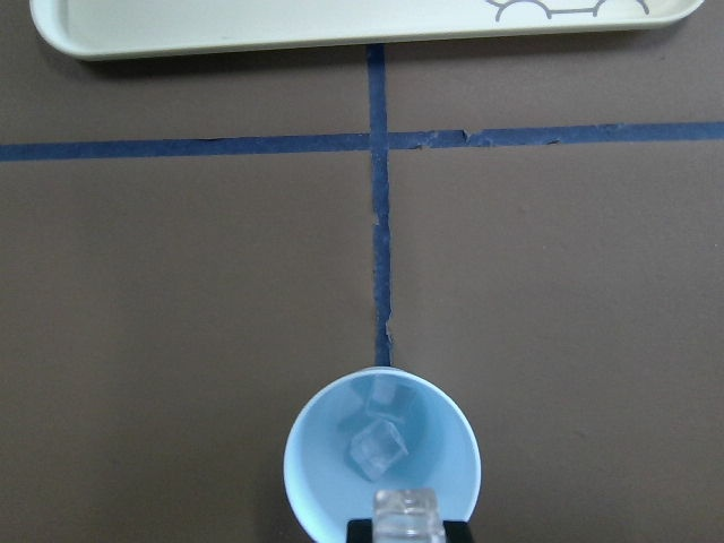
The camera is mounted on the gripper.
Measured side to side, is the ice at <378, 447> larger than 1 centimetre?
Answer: yep
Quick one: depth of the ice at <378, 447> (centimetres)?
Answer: approx. 27.7 centimetres
